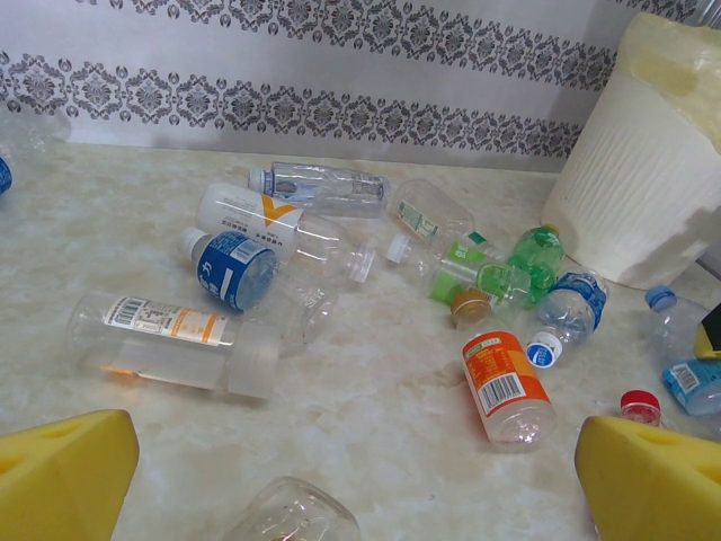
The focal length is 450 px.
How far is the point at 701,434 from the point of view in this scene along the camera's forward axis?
0.45 meters

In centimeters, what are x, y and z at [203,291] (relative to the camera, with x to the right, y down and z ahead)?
(-14.7, 1.7, 43.6)

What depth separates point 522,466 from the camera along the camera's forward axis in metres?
0.37

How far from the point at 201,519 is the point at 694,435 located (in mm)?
478

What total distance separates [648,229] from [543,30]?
0.35 metres

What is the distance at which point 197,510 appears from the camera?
29.0cm

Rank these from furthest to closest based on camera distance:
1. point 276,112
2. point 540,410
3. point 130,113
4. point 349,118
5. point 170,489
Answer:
point 349,118
point 276,112
point 130,113
point 540,410
point 170,489

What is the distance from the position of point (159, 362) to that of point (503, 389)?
271 mm

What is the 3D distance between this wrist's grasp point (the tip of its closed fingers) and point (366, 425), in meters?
0.29

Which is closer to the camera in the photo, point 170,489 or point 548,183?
point 170,489

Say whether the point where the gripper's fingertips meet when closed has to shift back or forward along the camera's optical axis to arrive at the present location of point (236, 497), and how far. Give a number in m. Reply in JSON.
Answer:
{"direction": "forward", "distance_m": 0.208}

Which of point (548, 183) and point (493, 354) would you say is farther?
point (548, 183)

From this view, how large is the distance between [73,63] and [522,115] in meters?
0.69

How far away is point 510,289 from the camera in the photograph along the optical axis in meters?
0.47

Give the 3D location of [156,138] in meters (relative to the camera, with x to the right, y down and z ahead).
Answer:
(-0.271, -0.187, 0.606)

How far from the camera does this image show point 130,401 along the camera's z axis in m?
0.34

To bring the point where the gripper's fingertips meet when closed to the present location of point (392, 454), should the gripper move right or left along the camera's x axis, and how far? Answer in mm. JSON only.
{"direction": "right", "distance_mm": 31}

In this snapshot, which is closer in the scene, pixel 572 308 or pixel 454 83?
pixel 572 308

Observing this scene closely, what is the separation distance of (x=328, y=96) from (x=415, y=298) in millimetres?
338

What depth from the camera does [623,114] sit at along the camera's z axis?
55.4 cm

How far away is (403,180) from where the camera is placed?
720 mm

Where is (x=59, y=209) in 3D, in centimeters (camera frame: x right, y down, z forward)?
(-31.8, -7.1, 47.5)

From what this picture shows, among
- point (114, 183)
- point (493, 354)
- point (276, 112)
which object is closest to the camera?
point (493, 354)

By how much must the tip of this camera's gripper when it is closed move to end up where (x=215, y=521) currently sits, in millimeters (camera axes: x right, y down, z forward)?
(-91, 128, 194)

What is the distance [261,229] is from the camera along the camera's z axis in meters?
0.44

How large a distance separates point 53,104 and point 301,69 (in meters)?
0.31

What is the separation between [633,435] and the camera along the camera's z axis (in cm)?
8.0
